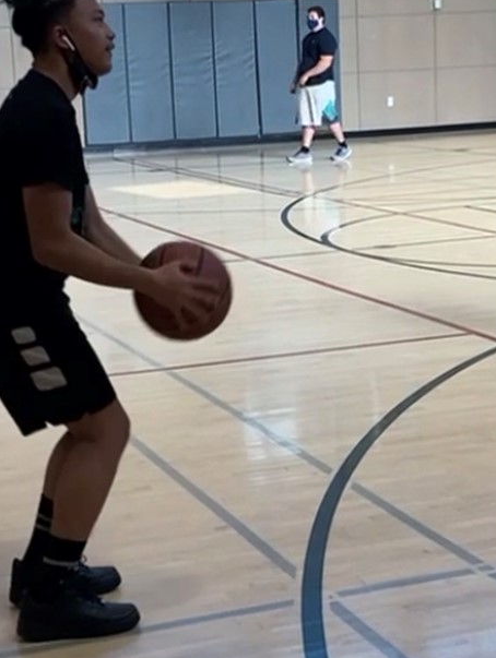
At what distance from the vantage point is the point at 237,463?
4.76 meters

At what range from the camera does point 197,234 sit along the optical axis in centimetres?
1072

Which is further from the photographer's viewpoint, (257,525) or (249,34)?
(249,34)

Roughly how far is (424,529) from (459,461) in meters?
0.69

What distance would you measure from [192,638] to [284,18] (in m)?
17.7

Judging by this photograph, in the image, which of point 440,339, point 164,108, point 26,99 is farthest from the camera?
point 164,108

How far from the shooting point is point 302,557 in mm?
3855

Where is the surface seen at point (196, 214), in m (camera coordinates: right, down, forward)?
(-0.47, -1.03, 12.01)

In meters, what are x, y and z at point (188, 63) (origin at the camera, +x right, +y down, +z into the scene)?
(-0.89, -3.96, 19.87)

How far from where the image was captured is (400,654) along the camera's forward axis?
3216 mm

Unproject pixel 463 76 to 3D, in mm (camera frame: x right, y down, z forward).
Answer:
(3500, -4093, 21488)

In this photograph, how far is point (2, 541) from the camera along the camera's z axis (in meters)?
4.11

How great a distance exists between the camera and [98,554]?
13.0 feet

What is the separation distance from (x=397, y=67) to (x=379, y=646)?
18.6 metres

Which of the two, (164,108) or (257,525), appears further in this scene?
(164,108)

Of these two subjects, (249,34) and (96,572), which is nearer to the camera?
(96,572)

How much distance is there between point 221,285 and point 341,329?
3.52 m

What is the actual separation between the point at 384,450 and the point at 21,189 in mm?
2117

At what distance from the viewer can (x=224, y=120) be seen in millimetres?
20152

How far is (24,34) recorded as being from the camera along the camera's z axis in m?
3.28

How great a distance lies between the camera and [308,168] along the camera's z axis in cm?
1610

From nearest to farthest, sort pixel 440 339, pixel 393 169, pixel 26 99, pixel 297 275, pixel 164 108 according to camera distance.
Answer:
pixel 26 99, pixel 440 339, pixel 297 275, pixel 393 169, pixel 164 108

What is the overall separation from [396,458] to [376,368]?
1.35m
